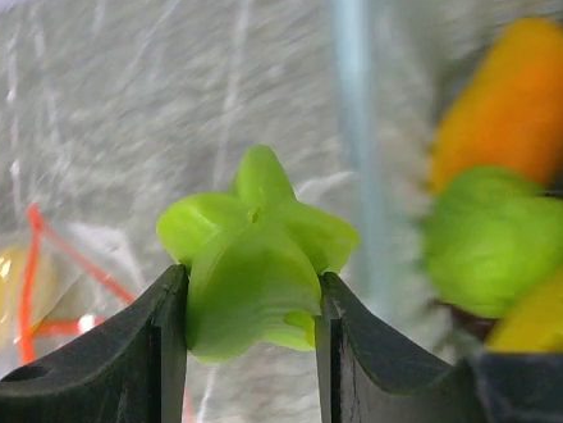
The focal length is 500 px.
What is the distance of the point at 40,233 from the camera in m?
0.462

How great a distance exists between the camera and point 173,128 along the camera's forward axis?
0.414 m

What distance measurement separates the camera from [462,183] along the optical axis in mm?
236

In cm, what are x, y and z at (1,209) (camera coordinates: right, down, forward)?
(-27.1, -0.2, 48.2)

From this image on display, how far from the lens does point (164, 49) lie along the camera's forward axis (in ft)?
1.386

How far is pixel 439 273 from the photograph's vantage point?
0.758ft

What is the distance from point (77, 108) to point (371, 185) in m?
0.359

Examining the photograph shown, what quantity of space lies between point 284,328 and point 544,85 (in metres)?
0.207

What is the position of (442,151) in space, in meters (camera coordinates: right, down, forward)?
(0.094, -0.035, 0.295)

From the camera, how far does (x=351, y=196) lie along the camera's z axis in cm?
35.4

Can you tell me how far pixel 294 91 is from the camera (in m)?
0.376

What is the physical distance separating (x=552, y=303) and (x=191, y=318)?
6.01 inches

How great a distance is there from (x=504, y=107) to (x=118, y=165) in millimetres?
307

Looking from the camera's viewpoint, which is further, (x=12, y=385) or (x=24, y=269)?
(x=24, y=269)

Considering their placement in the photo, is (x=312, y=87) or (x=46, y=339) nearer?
(x=312, y=87)

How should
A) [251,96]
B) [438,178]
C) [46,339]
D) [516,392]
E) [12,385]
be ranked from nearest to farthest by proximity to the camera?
[516,392]
[12,385]
[438,178]
[251,96]
[46,339]

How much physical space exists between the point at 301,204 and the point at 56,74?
15.81 inches

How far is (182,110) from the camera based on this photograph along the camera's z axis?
1.351 feet

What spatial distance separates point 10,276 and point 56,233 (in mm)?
67

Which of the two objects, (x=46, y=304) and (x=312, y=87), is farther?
(x=46, y=304)

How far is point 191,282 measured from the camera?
135 millimetres

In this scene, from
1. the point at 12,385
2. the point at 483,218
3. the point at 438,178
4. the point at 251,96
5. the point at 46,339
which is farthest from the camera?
the point at 46,339

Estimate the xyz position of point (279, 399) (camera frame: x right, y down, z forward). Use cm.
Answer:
(-0.1, 13.6, 36.3)
